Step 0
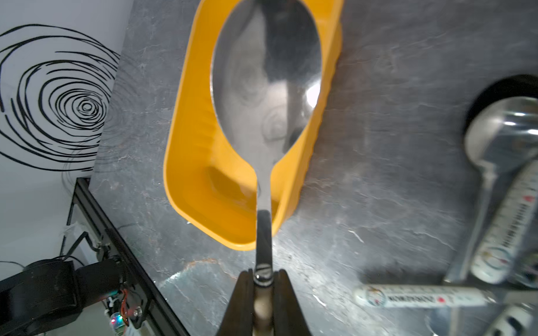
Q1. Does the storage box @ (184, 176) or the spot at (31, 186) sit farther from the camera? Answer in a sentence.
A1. Between the storage box @ (184, 176) and the spot at (31, 186), the one lying at greater depth is the spot at (31, 186).

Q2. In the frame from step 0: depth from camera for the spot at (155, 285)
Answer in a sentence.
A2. The distance from the camera to the spot at (155, 285) is 13.2 inches.

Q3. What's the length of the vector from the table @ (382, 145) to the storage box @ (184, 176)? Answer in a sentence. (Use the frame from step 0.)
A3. The distance separating the table @ (382, 145) and the storage box @ (184, 176) is roughly 8.8 inches.

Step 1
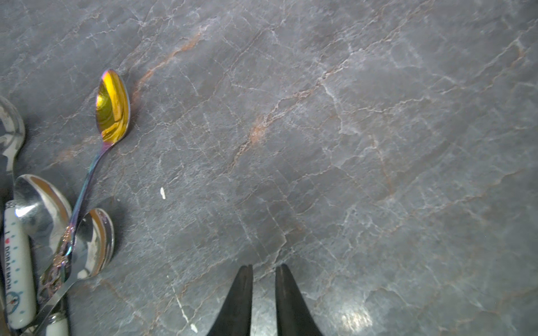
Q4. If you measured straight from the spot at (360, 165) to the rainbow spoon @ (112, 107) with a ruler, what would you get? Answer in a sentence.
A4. The distance of the spot at (360, 165) from the rainbow spoon @ (112, 107) is about 7.5 inches.

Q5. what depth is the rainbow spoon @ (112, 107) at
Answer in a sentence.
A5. The z-distance from the camera to the rainbow spoon @ (112, 107) is 5.8 inches.

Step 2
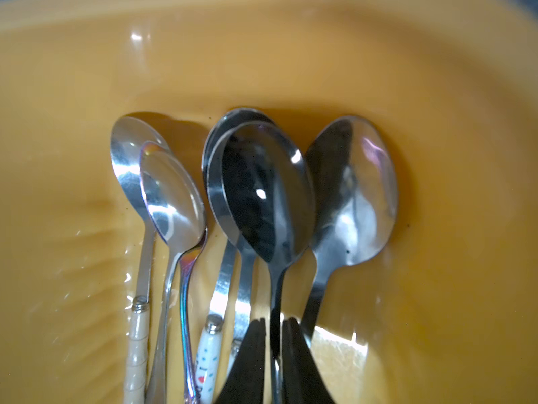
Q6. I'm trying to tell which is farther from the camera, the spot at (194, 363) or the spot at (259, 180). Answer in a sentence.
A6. Of the two, the spot at (194, 363) and the spot at (259, 180), the farther is the spot at (194, 363).

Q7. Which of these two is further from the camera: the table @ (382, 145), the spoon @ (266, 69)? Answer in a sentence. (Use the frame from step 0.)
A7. When the table @ (382, 145) and the spoon @ (266, 69) are compared by camera distance, the farther is the table.

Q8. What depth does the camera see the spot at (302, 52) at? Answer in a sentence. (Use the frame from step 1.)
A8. In camera coordinates, the spot at (302, 52) has a depth of 6.1 inches.

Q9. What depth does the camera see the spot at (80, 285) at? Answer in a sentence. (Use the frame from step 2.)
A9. Measured from the camera, the spot at (80, 285) is 4.2 inches away.

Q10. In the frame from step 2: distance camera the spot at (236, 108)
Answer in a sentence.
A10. The spot at (236, 108) appears at a camera distance of 3.3 inches.

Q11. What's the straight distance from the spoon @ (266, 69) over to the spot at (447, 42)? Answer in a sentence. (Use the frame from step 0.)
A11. Going straight from the spoon @ (266, 69) to the spot at (447, 42) covers 6.6 inches.

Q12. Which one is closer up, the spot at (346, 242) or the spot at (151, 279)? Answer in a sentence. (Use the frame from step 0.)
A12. When the spot at (346, 242) and the spot at (151, 279) are compared by distance to the camera, the closer is the spot at (346, 242).

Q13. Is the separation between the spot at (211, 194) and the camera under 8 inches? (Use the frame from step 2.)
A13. Yes

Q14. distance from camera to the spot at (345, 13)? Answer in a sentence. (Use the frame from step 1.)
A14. The camera is separated from the spot at (345, 13) by 6.2 inches.

